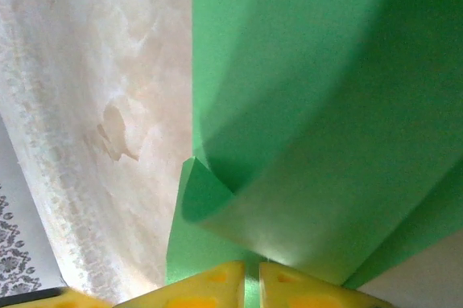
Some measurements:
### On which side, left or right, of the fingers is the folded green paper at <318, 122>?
Right.

